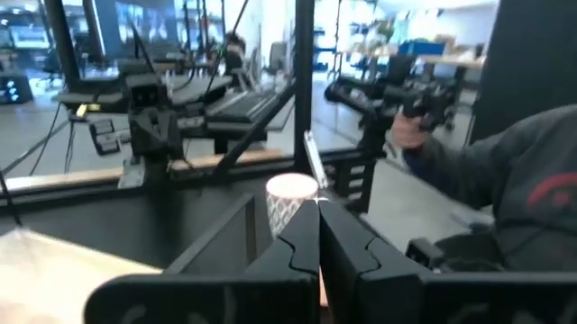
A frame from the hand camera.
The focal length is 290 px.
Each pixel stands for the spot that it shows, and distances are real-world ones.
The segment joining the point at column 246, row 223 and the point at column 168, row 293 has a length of 25.4 cm.
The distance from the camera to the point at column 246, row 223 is 28.4 cm.
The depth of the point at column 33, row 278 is 36.1 cm.
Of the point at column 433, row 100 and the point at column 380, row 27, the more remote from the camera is the point at column 380, row 27.
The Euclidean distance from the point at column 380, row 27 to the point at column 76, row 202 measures 501.5 cm.
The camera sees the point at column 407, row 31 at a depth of 460.0 cm.
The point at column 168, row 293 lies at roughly 3.5 cm from the camera.
